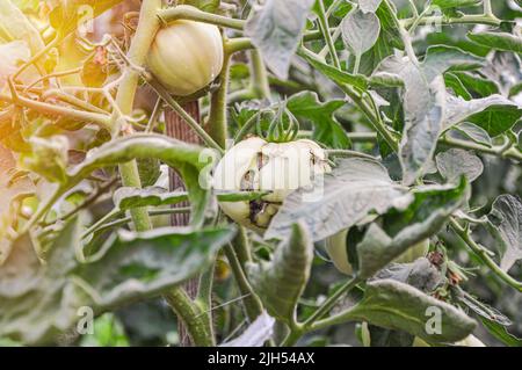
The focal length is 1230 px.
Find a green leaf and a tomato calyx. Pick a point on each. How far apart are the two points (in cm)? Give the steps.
Green leaf: pixel (149, 262), depth ≈ 58.4 cm
Tomato calyx: pixel (277, 124), depth ≈ 79.4 cm
Offset in the image plane ≈ 10.0 cm
Depth offset = 79.4 − 58.4 = 21.0 cm
Total distance = √(offset in the image plane² + depth offset²) = √(10.0² + 21.0²) = 23.3 cm
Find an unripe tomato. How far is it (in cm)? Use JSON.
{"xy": [266, 175], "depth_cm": 75.5}
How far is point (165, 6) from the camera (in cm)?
79.6
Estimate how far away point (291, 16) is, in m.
0.651
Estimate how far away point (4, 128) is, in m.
0.827
